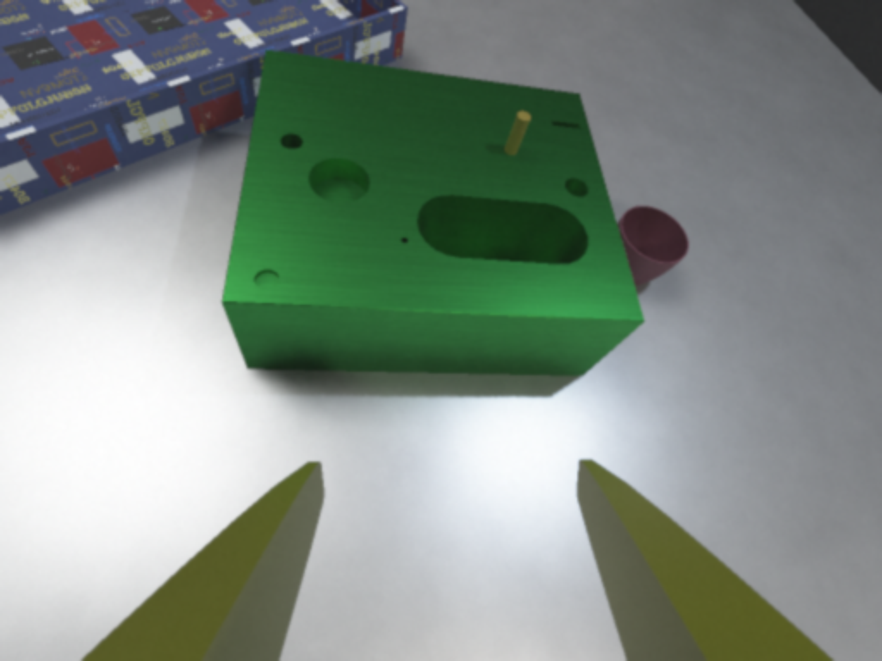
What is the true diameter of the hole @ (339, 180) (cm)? 3 centimeters
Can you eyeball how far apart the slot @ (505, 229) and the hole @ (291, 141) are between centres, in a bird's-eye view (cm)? 13 centimeters
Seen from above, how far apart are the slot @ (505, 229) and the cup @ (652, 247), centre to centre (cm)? 14 centimeters
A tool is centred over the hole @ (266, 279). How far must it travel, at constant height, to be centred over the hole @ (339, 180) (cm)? 8 centimeters
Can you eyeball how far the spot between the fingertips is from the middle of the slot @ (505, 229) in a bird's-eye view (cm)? 16 centimeters
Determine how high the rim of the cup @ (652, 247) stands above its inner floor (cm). 4 centimeters
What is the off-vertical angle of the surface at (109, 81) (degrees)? 90 degrees
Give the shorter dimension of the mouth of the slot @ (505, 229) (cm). 5 centimeters
